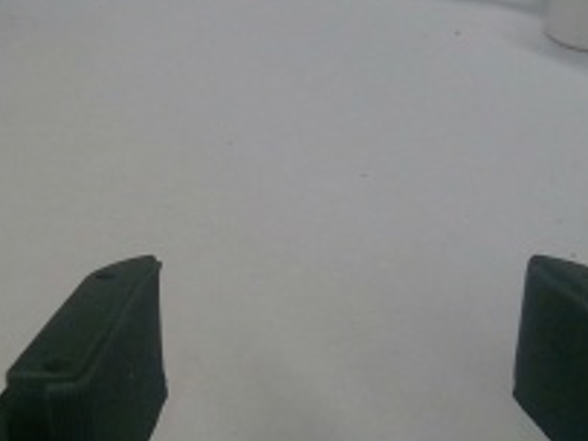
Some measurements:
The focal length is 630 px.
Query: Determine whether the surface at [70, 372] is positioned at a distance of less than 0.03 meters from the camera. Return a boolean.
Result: False
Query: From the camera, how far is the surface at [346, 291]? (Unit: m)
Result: Approximately 0.19 meters
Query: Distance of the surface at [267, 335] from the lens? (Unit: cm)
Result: Approximately 18 centimeters
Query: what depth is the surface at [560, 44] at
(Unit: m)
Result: Approximately 0.27 meters
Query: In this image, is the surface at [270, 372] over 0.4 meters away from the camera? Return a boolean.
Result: False
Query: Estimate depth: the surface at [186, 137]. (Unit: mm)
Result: Approximately 252 millimeters
